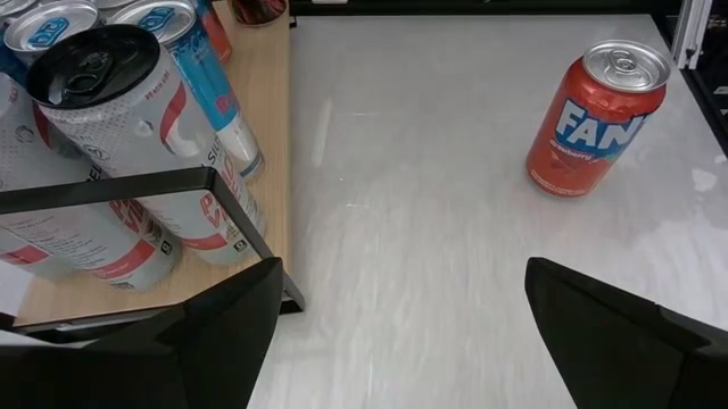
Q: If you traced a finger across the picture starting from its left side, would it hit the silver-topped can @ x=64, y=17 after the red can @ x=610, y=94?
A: No
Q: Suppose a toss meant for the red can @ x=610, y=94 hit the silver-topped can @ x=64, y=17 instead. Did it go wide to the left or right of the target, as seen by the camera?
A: Left
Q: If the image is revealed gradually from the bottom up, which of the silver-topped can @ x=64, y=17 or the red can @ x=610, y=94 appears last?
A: The silver-topped can
